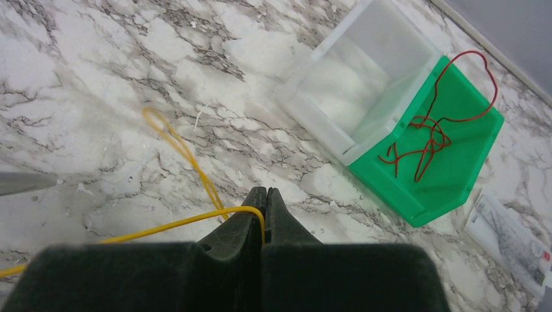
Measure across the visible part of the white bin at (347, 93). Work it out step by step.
Actual size ≈ 18.4 cm
Edges: (312, 134), (413, 25)
Apparent size = √((413 - 312)² + (134 - 25)²) = 149 px
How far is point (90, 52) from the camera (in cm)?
30.2
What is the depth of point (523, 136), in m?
0.488
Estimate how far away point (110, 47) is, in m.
0.309
